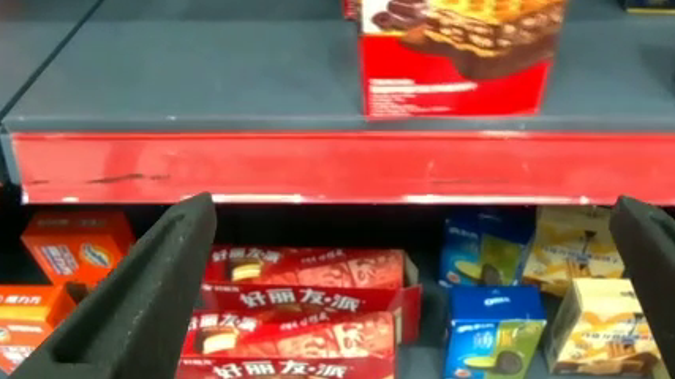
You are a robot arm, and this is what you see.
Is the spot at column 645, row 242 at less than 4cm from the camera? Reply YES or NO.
NO

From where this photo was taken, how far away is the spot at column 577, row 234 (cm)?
Its depth is about 52.8cm.

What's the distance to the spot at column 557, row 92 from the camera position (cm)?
The depth is 26.2cm.

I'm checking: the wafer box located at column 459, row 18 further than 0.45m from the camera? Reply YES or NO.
NO

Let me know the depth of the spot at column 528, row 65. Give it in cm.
The depth is 23.3cm.

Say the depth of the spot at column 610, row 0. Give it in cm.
It's roughly 34.2cm from the lens.

